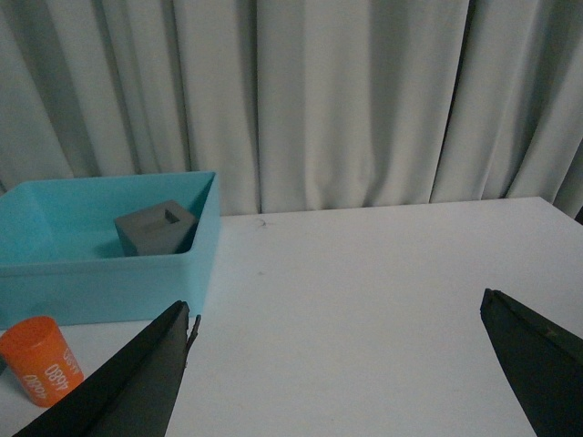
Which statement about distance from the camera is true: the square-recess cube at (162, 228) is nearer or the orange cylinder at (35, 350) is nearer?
the orange cylinder is nearer
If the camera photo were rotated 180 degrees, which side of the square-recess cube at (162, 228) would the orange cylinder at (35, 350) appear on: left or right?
right
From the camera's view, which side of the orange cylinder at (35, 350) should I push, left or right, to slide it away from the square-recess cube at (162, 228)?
right
